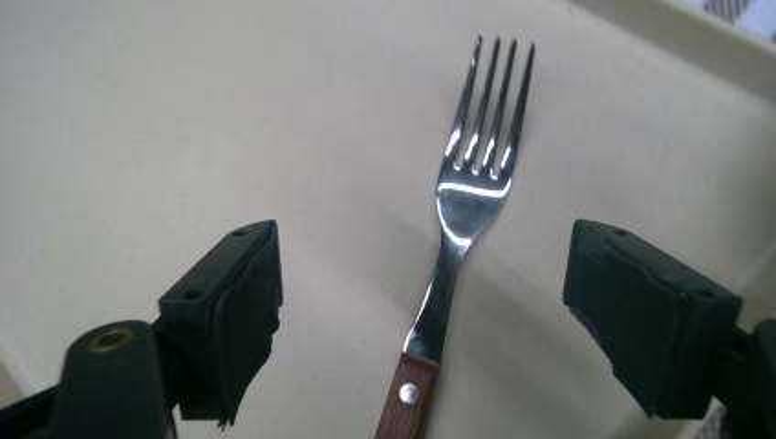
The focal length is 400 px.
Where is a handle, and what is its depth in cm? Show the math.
Position in the image: (409, 401)
Opposite edges: (389, 395), (429, 407)
Apparent size = sqrt((429 - 389)**2 + (407 - 395)**2) = 42 px
Actual size ~ 1.4 cm
Depth = focal length * actual size / apparent size = 400 * 1.4 / 42 = 13.3 cm
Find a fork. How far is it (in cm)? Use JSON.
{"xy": [474, 183], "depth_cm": 14.4}
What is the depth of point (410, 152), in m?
0.152
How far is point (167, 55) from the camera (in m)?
0.186
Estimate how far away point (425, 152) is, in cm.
15.1
